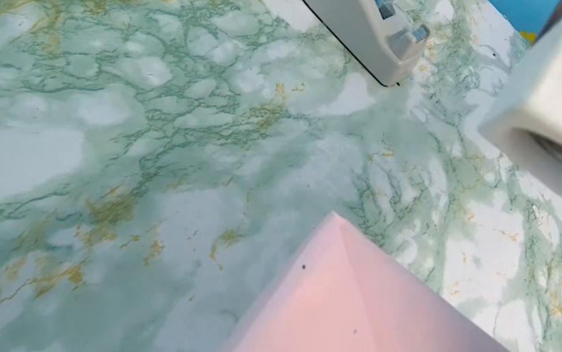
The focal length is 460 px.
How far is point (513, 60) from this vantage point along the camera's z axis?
0.495 m

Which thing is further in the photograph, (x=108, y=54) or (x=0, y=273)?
(x=108, y=54)

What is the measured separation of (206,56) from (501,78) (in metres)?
0.319

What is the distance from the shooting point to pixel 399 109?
14.60 inches

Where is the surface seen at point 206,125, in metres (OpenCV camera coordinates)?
(-0.042, -0.030, 0.291)

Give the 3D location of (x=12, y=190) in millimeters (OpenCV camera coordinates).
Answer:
(-120, 5, 232)

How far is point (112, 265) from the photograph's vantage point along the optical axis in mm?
231

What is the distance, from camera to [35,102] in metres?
0.258

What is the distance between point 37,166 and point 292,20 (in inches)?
8.48

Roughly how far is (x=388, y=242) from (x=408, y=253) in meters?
0.016

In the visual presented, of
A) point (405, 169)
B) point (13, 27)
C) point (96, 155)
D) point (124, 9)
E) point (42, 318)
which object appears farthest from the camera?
point (405, 169)

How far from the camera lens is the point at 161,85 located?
0.293 meters

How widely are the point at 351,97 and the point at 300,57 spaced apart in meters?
0.049

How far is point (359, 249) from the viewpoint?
0.121 metres

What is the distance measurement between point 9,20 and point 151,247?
0.478 ft

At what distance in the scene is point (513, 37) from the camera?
0.526m

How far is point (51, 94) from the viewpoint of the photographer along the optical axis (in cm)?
26.3

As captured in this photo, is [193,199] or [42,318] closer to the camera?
[42,318]

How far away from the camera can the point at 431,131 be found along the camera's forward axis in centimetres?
37.3

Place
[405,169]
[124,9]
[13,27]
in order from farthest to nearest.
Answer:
[405,169]
[124,9]
[13,27]

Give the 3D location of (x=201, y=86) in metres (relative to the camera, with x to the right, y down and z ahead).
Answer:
(-0.048, -0.055, 0.304)

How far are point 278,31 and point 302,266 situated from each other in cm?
27.6
